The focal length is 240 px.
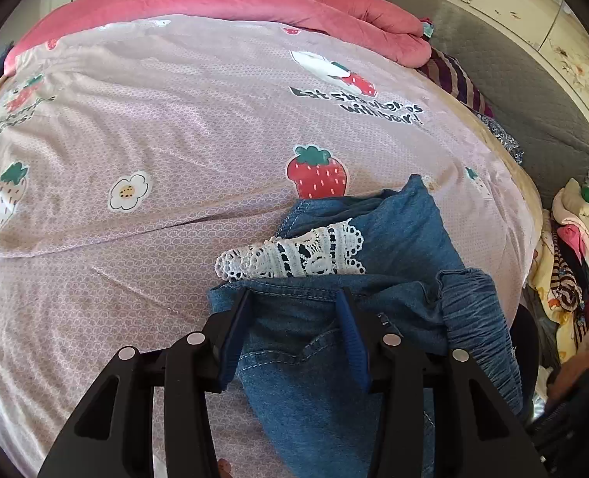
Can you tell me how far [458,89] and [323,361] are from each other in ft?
4.055

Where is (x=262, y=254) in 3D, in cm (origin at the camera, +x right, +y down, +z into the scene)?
(-1.6, 0.8, 11.6)

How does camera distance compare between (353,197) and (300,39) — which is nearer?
(353,197)

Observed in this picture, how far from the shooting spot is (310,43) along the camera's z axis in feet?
1.244

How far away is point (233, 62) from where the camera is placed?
258mm

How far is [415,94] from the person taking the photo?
1.385 ft

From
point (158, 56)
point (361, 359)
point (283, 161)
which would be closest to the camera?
point (361, 359)

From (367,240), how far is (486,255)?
20.8 centimetres

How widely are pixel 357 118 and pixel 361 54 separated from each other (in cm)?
37.1

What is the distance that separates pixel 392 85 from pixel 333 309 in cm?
49.0

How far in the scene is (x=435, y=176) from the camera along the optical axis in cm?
26.1

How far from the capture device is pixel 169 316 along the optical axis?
109 mm

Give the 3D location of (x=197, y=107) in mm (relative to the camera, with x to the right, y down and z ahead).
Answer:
(-94, -127, 192)

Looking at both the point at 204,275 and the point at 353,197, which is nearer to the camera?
the point at 204,275

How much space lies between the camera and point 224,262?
0.389ft

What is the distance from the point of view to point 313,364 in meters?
0.096

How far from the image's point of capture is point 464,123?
434 mm

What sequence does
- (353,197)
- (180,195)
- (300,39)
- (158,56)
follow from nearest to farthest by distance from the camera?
1. (180,195)
2. (353,197)
3. (158,56)
4. (300,39)

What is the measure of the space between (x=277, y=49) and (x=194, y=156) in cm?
30.1

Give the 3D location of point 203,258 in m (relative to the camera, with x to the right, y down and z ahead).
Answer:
(-0.052, 0.011, 0.131)

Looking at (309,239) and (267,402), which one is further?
(309,239)

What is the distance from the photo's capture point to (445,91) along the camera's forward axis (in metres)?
0.746

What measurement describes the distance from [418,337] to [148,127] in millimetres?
253
